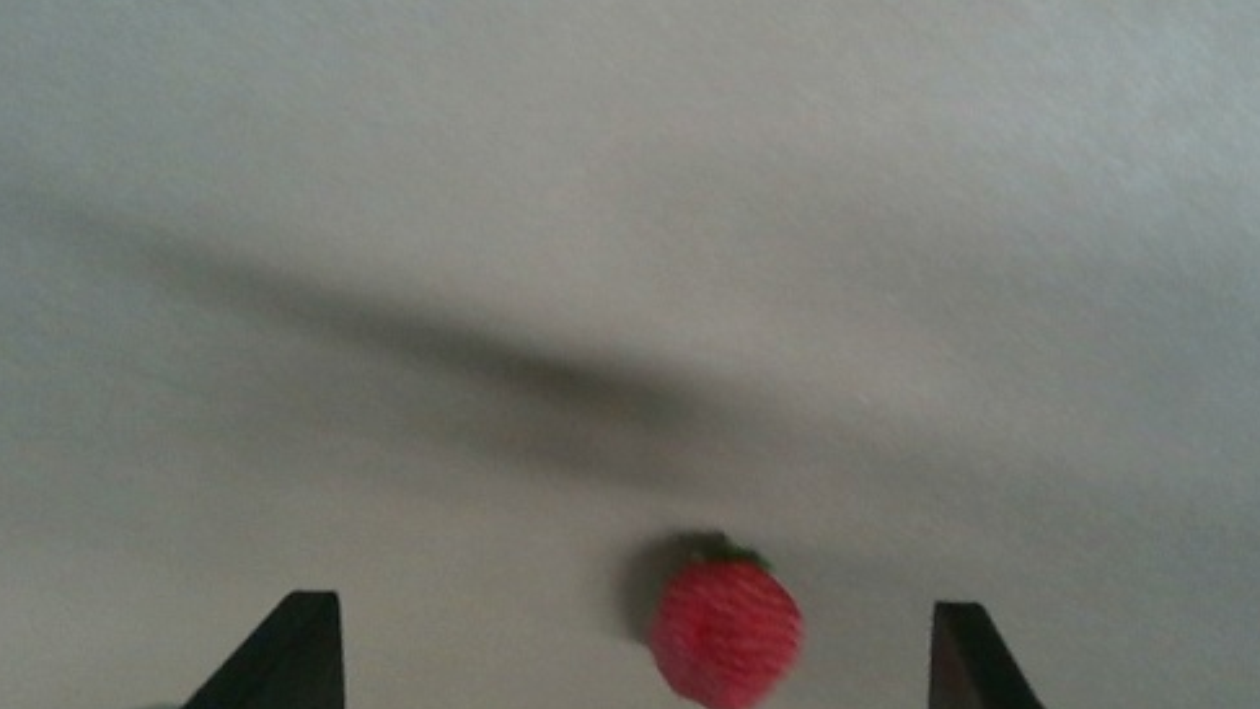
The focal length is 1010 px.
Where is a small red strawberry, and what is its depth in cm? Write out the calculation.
Location: (725, 640)
Endpoints: (670, 686), (776, 580)
Apparent size = √((776 - 670)² + (686 - 580)²) = 150 px
Actual size ≈ 3.1 cm
Distance from the camera = focal length · actual size / apparent size = 1010 · 3.1 / 150 = 20.9 cm
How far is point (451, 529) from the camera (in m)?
0.221
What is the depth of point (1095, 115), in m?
0.202
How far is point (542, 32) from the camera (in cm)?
19.8
